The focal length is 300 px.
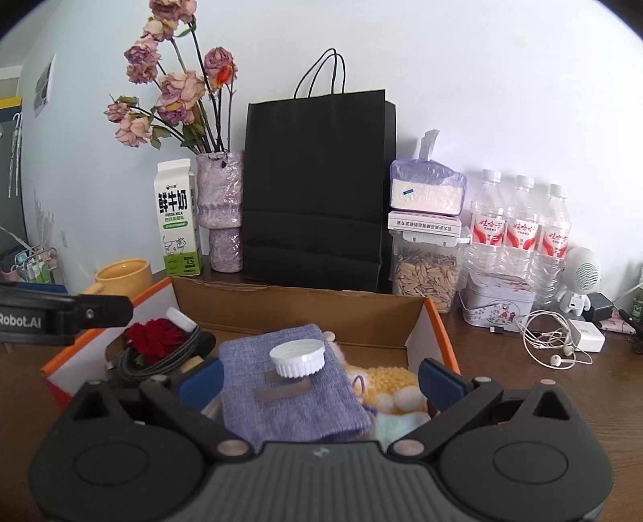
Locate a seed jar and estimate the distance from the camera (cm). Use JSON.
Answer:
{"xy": [426, 277], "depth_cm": 42.2}

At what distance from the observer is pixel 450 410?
0.069 metres

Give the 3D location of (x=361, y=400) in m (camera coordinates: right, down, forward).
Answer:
(0.026, 0.075, 0.191)

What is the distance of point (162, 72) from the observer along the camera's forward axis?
47.2cm

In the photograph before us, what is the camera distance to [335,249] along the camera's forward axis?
1.547ft

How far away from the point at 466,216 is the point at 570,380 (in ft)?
1.016

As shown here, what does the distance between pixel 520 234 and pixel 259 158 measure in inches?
18.03

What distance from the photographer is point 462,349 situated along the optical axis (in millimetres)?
347

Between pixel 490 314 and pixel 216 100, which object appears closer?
pixel 490 314

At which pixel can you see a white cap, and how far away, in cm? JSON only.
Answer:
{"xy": [296, 358], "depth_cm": 20.6}

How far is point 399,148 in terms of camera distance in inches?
18.74

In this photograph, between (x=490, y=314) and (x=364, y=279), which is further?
(x=364, y=279)

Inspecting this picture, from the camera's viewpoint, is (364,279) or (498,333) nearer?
(498,333)

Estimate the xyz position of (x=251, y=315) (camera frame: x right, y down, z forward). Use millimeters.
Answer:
(-85, 30, 354)

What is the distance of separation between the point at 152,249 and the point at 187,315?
58.6 centimetres

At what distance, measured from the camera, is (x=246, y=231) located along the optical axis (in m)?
0.533

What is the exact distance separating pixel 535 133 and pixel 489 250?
23.7cm

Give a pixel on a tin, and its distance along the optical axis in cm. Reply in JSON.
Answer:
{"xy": [498, 307], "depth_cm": 37.6}

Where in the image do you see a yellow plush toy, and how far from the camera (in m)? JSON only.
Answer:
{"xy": [392, 388], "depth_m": 0.213}

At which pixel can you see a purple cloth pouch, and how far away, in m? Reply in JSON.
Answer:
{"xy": [289, 386], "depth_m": 0.206}

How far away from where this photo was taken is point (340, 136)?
0.408 meters

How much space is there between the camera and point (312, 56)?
45.6 centimetres
